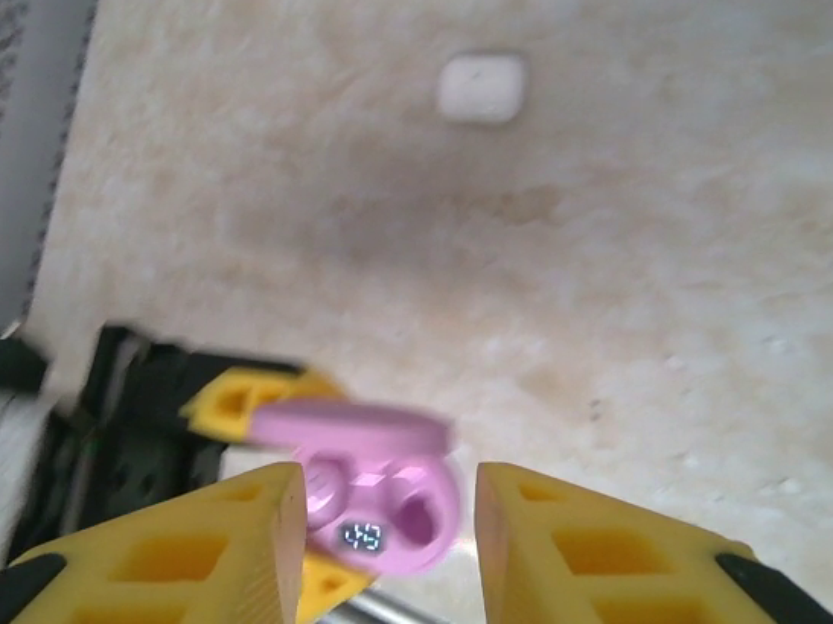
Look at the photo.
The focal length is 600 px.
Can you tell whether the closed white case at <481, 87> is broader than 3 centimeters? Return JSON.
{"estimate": true}
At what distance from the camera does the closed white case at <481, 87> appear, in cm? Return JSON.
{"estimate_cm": 40.0}
